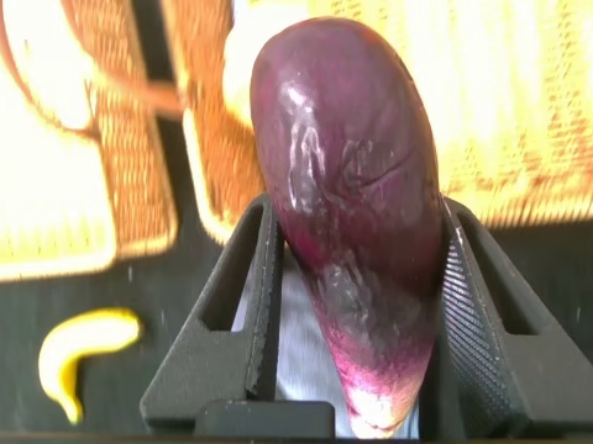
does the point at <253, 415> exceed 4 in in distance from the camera No.
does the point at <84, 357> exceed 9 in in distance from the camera Yes.
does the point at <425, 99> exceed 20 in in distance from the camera No.
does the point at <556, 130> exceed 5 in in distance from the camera Yes.
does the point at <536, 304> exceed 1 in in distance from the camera Yes.
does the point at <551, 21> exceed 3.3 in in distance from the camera Yes.
